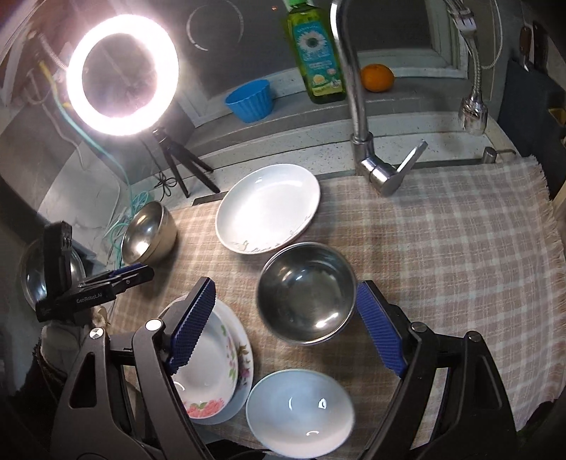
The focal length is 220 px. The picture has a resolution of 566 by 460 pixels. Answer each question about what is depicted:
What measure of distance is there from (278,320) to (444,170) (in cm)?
34.2

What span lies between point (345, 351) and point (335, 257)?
11.6cm

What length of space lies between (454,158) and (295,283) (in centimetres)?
38.6

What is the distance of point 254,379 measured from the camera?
227 mm

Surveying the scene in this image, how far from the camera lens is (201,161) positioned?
1.685ft

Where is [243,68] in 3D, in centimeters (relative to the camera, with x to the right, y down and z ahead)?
(-10.2, -39.2, 44.4)

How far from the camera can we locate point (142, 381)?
43 mm

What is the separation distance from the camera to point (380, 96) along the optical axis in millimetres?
363

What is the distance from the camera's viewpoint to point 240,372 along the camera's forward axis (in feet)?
0.71

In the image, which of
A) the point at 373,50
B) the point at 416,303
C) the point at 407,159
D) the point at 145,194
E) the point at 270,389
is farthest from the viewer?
the point at 145,194

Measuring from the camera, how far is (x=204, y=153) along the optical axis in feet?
1.74

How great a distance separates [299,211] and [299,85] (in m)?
0.34

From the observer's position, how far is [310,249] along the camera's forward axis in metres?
0.24

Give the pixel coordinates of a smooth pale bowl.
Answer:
[301, 412]

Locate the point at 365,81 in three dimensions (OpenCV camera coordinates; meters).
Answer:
(0.167, -0.290, 0.355)

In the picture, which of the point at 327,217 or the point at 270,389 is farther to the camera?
the point at 327,217

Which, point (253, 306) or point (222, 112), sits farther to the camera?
point (222, 112)

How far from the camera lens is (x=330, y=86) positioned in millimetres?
362
